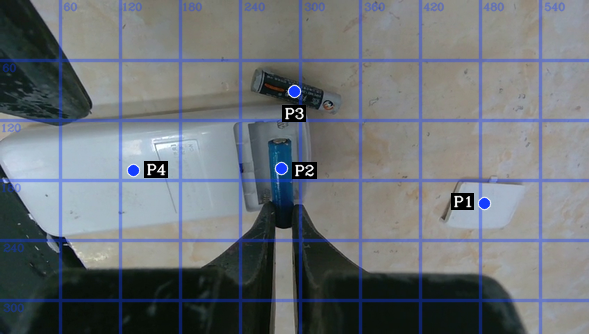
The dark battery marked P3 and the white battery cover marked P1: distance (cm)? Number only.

14.8

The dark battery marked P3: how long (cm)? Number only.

4.2

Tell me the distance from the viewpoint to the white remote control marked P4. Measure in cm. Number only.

13.3

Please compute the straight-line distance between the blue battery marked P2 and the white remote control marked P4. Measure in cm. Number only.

6.7

